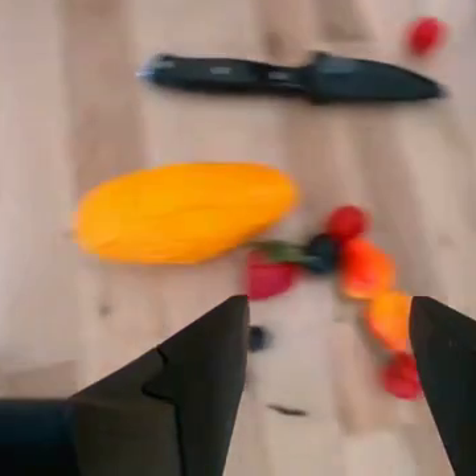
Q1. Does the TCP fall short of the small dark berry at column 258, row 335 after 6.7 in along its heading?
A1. no

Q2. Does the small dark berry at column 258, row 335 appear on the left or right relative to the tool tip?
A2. Left for the small dark berry at column 258, row 335.

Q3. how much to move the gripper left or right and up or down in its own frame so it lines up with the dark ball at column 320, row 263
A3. Shift 0.3 in right and 1.8 in down.

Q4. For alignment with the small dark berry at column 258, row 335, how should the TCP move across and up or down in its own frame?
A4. Move 1.1 in left and 3.2 in down.

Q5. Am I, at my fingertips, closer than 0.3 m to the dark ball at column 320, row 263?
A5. yes

